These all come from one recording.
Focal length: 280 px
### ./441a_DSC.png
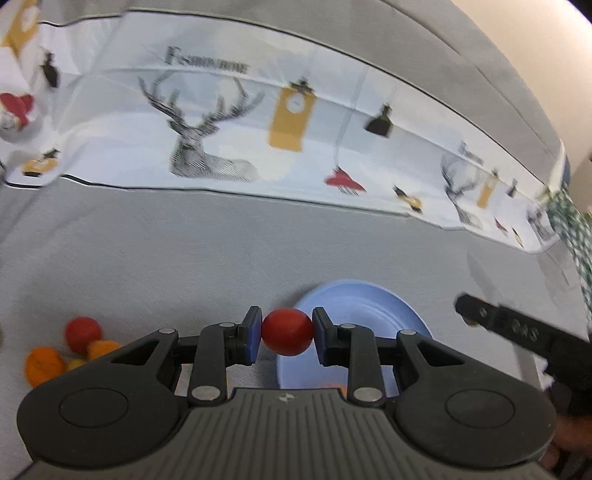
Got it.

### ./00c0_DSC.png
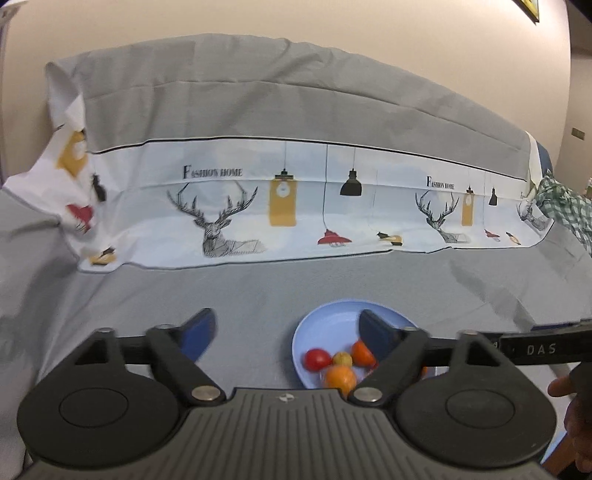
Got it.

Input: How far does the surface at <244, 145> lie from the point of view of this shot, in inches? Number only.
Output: 21.4
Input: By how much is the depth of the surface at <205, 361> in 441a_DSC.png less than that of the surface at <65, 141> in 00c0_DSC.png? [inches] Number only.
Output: 10.0
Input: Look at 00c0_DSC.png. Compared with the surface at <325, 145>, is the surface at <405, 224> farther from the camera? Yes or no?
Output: yes
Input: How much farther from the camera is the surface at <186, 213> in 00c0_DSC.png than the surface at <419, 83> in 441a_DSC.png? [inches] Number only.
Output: 5.8
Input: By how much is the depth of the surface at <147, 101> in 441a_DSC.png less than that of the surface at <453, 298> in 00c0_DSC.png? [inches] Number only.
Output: 5.3
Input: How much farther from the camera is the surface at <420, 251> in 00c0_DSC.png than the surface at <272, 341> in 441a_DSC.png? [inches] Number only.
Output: 18.2
